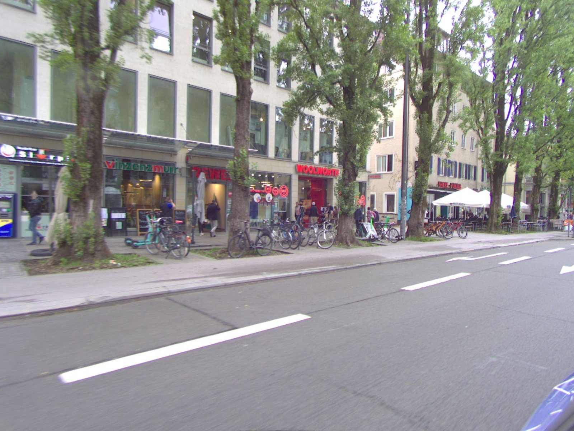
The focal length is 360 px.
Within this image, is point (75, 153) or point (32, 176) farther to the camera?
point (32, 176)

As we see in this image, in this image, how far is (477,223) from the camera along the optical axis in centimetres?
2895

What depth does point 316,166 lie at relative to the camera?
77.2 ft

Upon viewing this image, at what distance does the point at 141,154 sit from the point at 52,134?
352cm

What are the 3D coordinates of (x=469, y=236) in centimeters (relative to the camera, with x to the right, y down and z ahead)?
(1100, 121, 2170)

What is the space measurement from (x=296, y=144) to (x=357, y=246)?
9.96 meters

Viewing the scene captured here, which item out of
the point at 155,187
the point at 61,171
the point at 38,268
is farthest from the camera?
the point at 155,187

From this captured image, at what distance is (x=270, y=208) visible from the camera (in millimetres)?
21650

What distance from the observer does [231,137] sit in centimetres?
1193

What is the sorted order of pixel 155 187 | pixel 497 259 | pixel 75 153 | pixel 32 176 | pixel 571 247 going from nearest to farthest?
pixel 75 153, pixel 497 259, pixel 32 176, pixel 571 247, pixel 155 187

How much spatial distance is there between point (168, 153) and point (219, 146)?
9.68 ft

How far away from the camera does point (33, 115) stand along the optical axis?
44.5 feet

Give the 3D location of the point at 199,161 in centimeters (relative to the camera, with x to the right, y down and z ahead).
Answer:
(-450, -268, 1815)

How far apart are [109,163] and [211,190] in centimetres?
762

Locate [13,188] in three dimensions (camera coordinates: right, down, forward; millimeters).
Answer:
(-10390, -979, 13286)

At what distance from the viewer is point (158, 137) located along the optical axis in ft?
50.6

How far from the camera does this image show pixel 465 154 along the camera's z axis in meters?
38.4

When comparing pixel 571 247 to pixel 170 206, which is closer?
pixel 170 206

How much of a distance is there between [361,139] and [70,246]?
1061 cm

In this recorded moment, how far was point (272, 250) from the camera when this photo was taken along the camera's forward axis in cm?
1250

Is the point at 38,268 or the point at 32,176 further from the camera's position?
the point at 32,176

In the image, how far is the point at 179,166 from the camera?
17331 millimetres

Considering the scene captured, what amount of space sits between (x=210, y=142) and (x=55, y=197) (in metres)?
9.46
